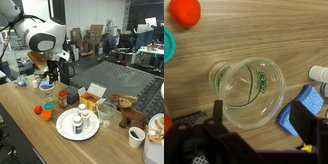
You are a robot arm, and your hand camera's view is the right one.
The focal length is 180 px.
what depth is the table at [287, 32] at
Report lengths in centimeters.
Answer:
38.2 cm
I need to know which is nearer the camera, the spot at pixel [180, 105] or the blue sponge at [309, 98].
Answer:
the spot at pixel [180, 105]
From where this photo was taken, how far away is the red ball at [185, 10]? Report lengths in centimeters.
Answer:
23.4 cm
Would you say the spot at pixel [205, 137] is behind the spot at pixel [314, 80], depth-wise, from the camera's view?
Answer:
no
